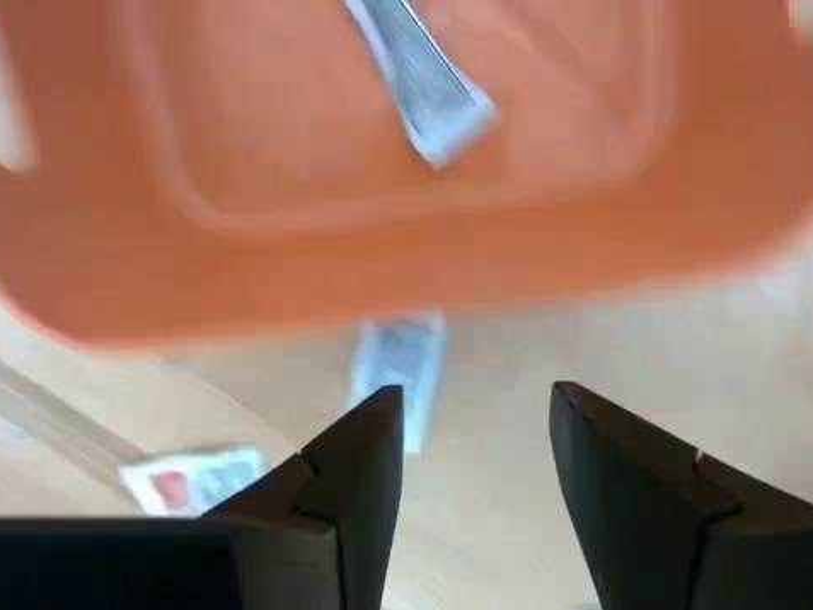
Relative to the gripper's fingertips, what are the x, y and z of the small white packet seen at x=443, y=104? Camera axes x forward, y left, z up; units cm.
Answer:
[7.4, 0.3, 8.6]
